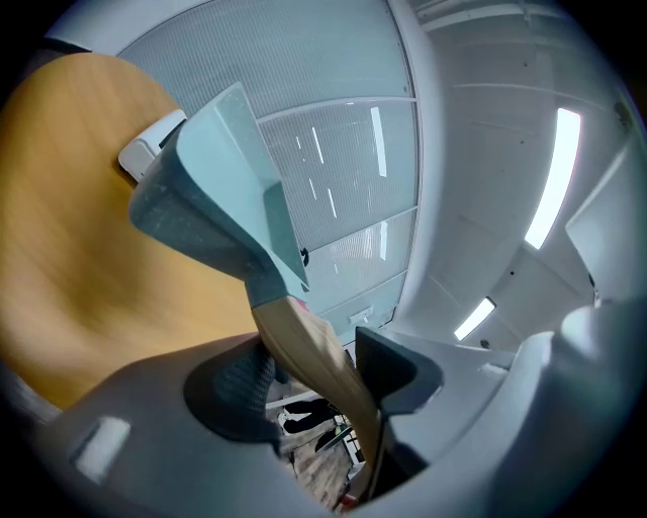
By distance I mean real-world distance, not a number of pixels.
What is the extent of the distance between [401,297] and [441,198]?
1.916 m

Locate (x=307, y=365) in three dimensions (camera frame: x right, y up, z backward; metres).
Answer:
(-0.006, -0.049, -0.060)

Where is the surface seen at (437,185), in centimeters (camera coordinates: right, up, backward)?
(137.8, 86.4, -147.5)

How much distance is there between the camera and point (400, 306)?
2953 millimetres

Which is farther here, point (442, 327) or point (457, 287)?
point (442, 327)

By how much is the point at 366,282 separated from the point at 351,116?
72.24 inches

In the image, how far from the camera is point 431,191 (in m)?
1.495

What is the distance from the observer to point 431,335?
275.9cm

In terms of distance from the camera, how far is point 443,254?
2110 mm

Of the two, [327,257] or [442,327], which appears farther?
[442,327]

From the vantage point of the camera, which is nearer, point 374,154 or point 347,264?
point 374,154

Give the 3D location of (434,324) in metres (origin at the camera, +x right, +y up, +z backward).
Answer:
(2.348, -1.402, -2.631)

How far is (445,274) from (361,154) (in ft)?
7.815

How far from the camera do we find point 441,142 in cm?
115.4

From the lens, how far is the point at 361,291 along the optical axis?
210.8 cm

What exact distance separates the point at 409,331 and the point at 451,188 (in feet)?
10.841

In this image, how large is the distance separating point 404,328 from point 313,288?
9.994ft

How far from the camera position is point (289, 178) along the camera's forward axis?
3.226 feet

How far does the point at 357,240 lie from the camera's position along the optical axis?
59.92 inches

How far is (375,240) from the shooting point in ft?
5.304

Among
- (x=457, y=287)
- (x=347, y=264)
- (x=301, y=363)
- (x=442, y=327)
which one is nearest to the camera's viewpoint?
(x=301, y=363)

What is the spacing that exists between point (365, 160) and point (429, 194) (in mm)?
1019

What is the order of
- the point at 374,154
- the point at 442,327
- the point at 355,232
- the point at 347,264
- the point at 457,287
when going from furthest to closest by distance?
the point at 442,327, the point at 457,287, the point at 347,264, the point at 355,232, the point at 374,154
